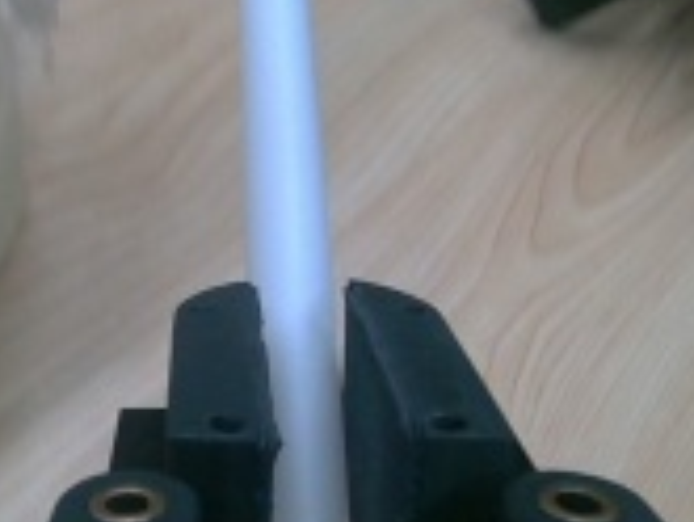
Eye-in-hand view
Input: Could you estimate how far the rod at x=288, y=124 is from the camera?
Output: 0.136 metres
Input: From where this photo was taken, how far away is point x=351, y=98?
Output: 0.303 metres
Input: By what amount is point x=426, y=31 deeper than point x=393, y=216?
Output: 0.074 metres
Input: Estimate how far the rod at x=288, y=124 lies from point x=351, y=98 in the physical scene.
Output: 0.171 metres
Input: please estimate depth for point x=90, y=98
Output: 0.274 metres
